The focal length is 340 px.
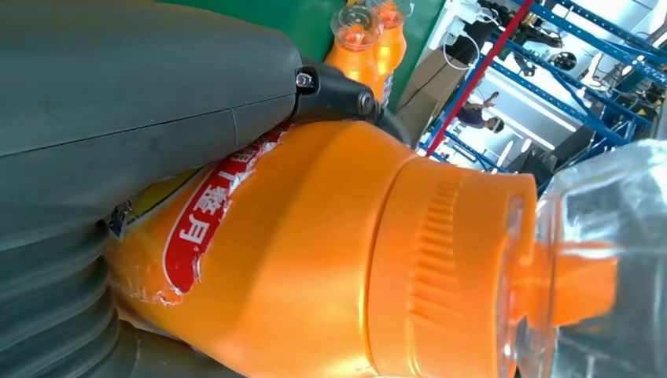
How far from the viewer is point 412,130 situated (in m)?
0.94
